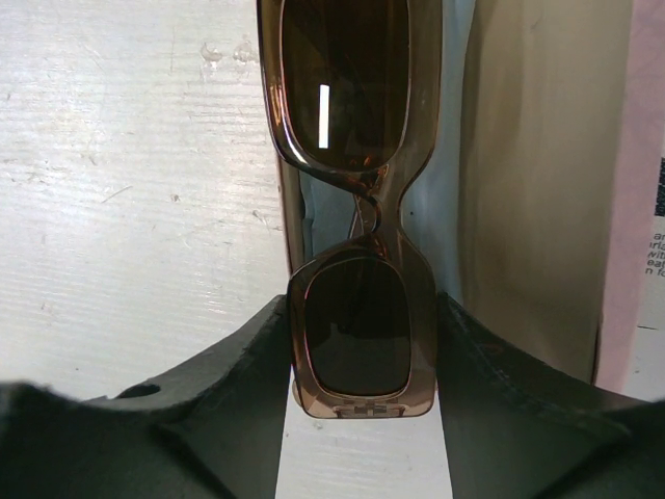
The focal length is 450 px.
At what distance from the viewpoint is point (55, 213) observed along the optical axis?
7.73 inches

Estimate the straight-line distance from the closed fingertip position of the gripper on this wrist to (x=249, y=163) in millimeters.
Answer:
67

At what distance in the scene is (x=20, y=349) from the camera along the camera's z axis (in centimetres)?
22.3

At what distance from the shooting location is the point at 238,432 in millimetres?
79

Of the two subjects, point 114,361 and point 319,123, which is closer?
point 319,123

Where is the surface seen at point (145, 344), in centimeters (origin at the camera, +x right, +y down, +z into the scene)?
(-8.4, 4.3, 20.7)

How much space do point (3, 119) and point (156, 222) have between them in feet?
0.239

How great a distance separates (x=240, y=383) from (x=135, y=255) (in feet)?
0.439

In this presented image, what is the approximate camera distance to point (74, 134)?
0.184 meters

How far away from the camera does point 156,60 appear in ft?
0.551

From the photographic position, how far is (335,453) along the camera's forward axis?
0.204 m

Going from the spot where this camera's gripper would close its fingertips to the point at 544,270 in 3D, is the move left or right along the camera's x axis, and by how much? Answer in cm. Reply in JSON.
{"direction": "right", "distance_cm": 5.5}

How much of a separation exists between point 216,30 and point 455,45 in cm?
8.3

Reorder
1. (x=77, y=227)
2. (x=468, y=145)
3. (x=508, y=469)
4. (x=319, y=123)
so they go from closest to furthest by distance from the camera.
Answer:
(x=508, y=469) → (x=319, y=123) → (x=468, y=145) → (x=77, y=227)

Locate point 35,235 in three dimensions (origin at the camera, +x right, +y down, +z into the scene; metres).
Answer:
(-0.129, -0.006, 0.202)

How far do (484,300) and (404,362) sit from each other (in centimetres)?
4.0

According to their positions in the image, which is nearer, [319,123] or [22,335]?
[319,123]

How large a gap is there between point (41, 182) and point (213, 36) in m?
0.097

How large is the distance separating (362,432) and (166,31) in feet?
0.585

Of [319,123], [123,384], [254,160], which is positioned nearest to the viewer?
[319,123]

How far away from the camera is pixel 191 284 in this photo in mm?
193

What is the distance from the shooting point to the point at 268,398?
10.2 cm

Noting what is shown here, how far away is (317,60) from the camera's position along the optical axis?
114 mm

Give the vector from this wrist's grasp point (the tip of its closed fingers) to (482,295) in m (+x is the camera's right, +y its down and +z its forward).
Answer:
(0.045, 0.000, 0.005)

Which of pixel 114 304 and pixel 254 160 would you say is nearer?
pixel 254 160

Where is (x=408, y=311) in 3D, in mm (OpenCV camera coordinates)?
(22, 18, 131)

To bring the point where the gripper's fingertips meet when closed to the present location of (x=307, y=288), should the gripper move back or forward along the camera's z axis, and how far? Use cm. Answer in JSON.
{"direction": "back", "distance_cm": 1.8}
